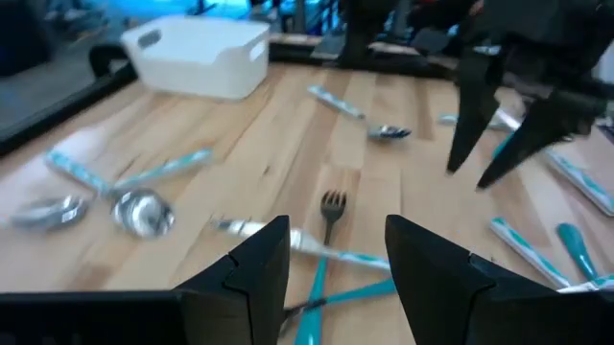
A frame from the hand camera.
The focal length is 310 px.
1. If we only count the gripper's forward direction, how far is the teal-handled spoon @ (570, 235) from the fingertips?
14.8 centimetres
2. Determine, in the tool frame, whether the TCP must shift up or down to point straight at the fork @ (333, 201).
Down
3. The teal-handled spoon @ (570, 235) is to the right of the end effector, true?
Yes
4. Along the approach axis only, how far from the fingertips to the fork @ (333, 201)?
17.2 centimetres
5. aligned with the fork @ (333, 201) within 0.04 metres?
No
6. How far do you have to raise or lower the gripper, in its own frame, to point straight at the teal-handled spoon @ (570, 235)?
Down 9.1 centimetres
